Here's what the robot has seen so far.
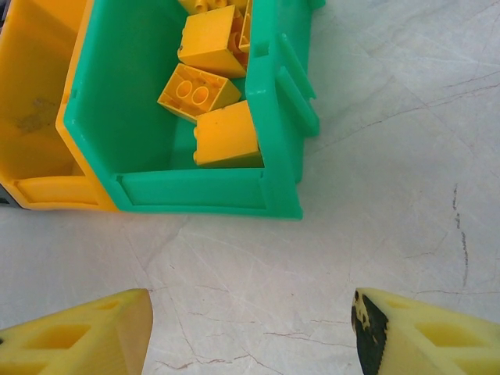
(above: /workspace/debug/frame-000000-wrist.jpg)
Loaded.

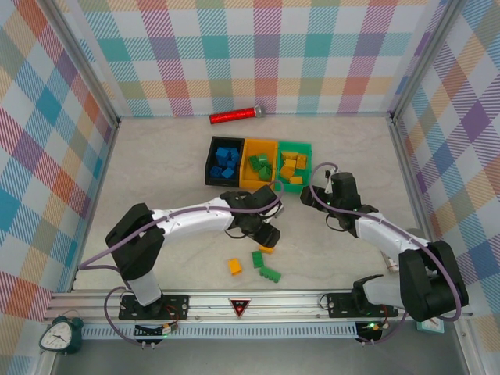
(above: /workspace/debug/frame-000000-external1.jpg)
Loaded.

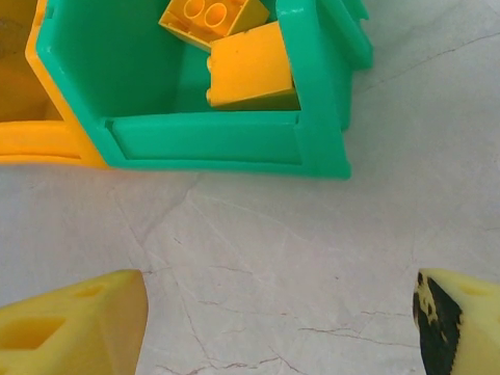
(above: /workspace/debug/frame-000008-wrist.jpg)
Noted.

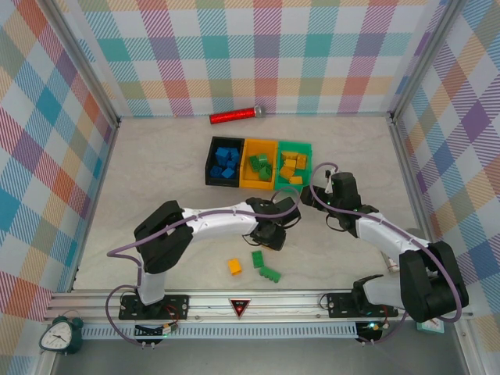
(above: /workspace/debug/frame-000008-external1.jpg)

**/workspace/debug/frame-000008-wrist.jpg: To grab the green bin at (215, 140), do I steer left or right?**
left

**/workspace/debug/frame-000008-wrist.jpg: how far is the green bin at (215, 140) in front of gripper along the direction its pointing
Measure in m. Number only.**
0.077

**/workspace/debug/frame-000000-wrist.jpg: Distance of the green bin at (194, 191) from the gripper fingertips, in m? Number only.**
0.083

